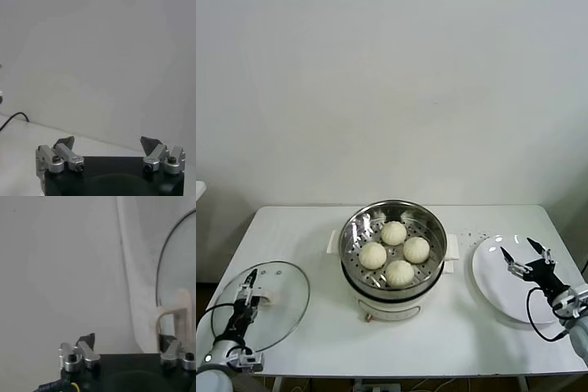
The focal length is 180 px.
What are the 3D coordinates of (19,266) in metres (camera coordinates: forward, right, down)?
(0.579, -0.242, -0.086)

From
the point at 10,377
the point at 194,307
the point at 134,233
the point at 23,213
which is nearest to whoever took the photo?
the point at 194,307

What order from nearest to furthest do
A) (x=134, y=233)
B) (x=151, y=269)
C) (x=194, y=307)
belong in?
1. (x=194, y=307)
2. (x=151, y=269)
3. (x=134, y=233)

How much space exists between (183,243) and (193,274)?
0.05 meters

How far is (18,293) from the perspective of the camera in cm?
58.6

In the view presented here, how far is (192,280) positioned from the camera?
23.0cm

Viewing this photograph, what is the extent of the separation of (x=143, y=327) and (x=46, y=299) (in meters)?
0.32

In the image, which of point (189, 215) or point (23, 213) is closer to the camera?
point (189, 215)

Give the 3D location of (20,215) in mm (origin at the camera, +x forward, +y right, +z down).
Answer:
(564, -235, -240)

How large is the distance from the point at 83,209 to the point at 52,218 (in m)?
0.10

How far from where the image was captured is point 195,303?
0.25 m

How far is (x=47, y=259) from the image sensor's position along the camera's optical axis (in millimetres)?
583

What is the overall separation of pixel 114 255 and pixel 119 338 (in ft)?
0.95

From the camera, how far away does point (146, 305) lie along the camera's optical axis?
44.5 centimetres

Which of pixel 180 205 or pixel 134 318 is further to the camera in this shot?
pixel 134 318

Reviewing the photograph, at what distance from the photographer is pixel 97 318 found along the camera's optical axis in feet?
2.02

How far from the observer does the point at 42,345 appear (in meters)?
0.61

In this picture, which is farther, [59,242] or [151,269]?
[59,242]

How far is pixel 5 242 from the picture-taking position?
56.9 centimetres

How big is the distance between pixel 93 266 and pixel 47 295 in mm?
176

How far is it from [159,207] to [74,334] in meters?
0.47

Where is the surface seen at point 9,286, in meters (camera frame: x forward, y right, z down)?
(0.582, -0.275, -0.024)

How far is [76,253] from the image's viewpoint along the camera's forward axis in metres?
0.59
